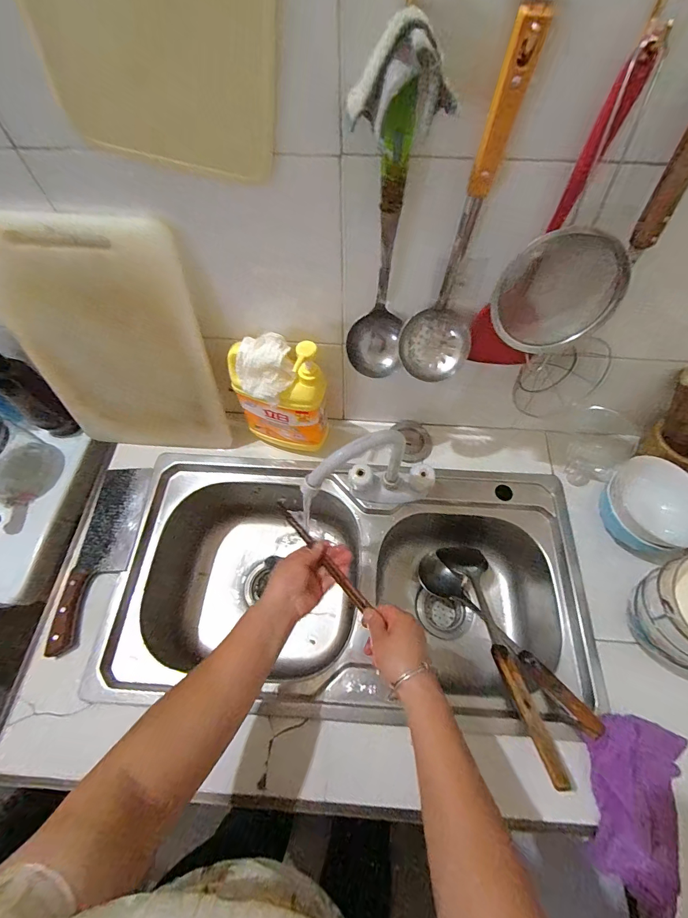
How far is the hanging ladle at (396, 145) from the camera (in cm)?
43.7
